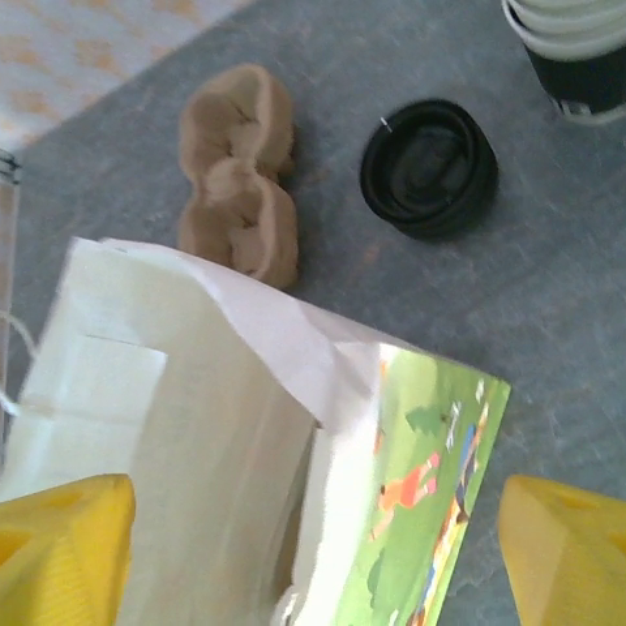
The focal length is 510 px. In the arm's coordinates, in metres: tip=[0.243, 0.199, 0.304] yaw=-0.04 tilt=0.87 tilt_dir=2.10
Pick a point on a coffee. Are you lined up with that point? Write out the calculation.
Coffee: pixel (599, 76)
Spot straight below the gripper: (557, 452)
Offset right in the picture: about 0.056 m
Offset up in the picture: about 0.217 m
Picture right, in the arm's axes = (cos(yaw), sin(yaw)) = (cos(-0.04), sin(-0.04)) = (0.999, -0.040)
Picture up, in the arm's axes = (-sin(yaw), cos(yaw)) = (0.040, 0.999)
Move = offset right * picture right + offset up * picture up = 0.056 * (0.999, -0.040) + 0.217 * (0.040, 0.999) = (0.065, 0.215) m
Goal = tip + move = (0.243, 0.199) + (0.065, 0.215) = (0.308, 0.414) m
Length of the move = sqrt(0.065^2 + 0.215^2) = 0.225 m
Lined up (within 0.02 m)? 0.225 >= 0.02, so no
